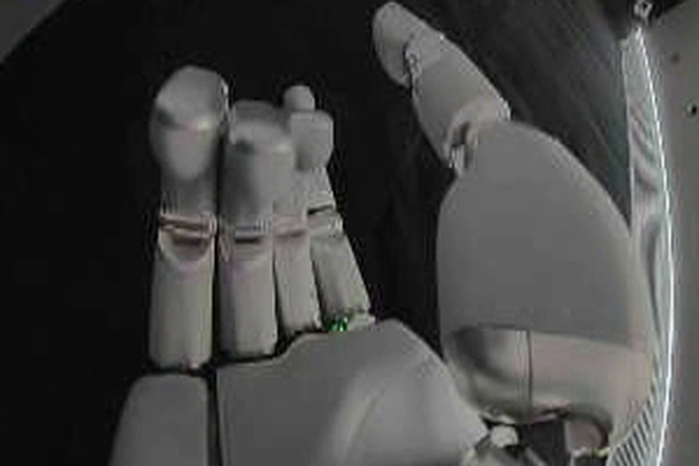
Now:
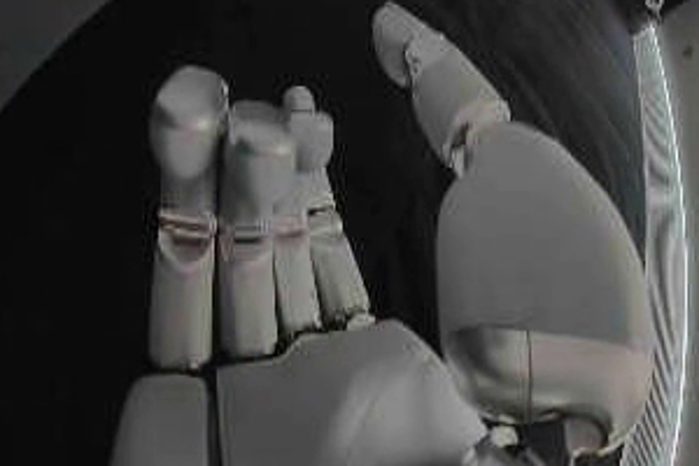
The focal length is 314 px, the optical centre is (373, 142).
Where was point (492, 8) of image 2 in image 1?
[479, 10]
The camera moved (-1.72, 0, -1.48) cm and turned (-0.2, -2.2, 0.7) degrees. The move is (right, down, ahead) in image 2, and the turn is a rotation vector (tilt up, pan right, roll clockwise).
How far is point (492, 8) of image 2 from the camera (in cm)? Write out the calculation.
Match in image 1: (479, 10)
Lens distortion: too large to triangulate
Estimated depth ≈ 110.8 cm
